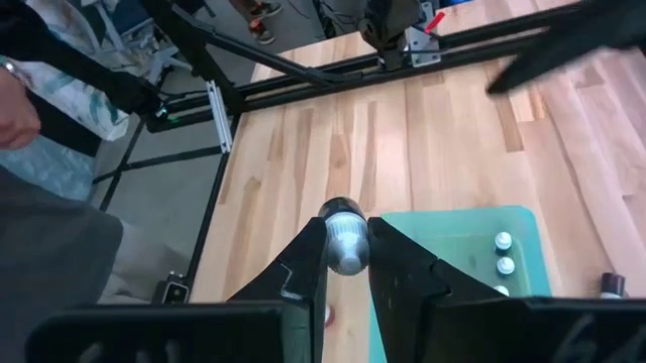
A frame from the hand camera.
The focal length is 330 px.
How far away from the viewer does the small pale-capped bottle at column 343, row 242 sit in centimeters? 9.8
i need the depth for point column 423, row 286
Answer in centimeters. 6.5
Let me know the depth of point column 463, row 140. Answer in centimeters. 52.2
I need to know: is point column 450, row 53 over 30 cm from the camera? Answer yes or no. yes
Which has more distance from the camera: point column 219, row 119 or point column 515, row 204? point column 219, row 119
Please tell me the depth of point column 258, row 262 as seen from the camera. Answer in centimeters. 54.3
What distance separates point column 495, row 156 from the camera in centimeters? 48.9
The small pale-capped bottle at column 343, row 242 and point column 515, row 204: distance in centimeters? 43.0
